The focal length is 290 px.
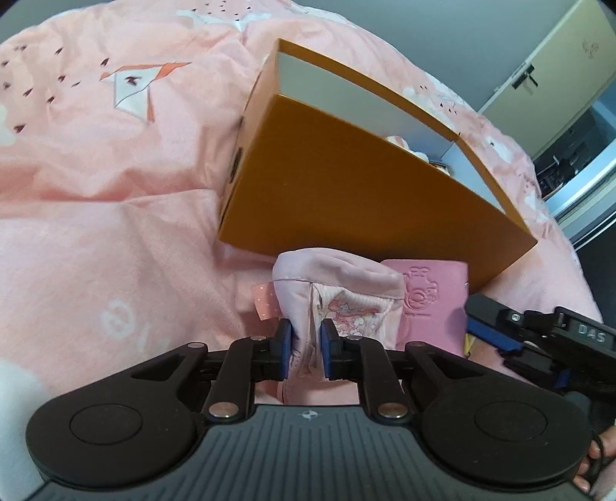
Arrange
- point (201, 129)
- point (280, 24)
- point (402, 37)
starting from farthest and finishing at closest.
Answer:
point (402, 37), point (280, 24), point (201, 129)

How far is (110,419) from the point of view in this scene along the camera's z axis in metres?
0.047

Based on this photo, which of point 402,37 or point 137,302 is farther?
point 402,37

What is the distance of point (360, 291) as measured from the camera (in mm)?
168

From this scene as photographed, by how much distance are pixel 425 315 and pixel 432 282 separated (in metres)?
0.025

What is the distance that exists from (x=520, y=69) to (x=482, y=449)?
2390mm

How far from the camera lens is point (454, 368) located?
7.7cm

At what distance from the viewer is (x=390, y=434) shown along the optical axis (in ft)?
0.167

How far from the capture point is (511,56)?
1281 millimetres

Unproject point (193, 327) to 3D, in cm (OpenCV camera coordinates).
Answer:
(-5.7, 3.4, 12.9)

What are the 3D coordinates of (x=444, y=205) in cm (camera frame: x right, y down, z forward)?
(9.7, -3.8, 18.8)

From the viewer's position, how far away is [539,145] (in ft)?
5.754

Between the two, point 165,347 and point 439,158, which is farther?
point 439,158

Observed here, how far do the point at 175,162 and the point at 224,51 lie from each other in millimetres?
259

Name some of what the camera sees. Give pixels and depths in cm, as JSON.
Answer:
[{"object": "pink pouch", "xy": [339, 297], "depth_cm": 16.0}, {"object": "orange box", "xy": [358, 204], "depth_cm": 18.3}, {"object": "pink blanket", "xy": [116, 216], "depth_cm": 12.9}]

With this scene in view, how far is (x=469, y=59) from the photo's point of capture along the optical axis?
4.670 ft

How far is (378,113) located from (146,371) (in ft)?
1.237

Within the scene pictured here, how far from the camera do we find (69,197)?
142mm
